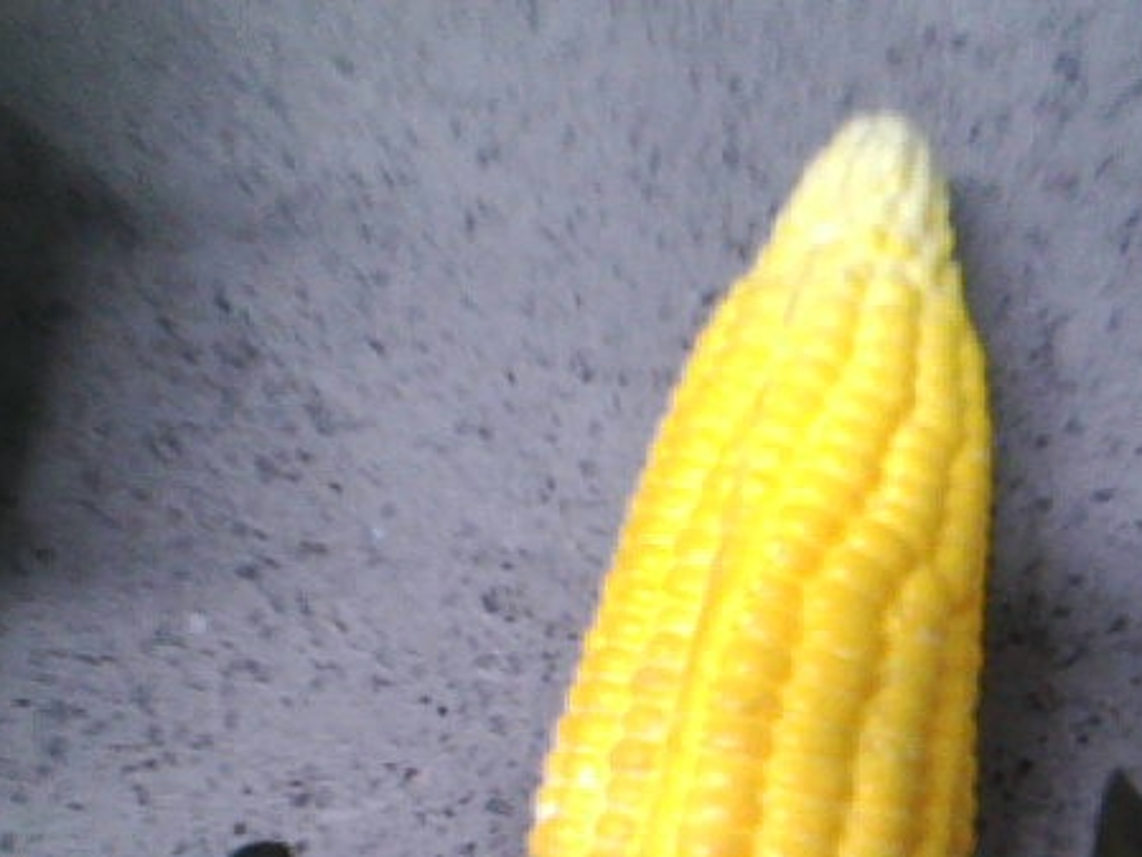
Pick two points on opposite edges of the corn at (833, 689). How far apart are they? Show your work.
Physical span ~ 4.6 cm
Edge pixels: (581, 656), (977, 708)
Span in pixels = sqrt((977 - 581)**2 + (708 - 656)**2) = 399 px
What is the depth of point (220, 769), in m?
0.194
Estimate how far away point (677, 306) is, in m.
0.201
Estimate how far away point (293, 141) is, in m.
0.231
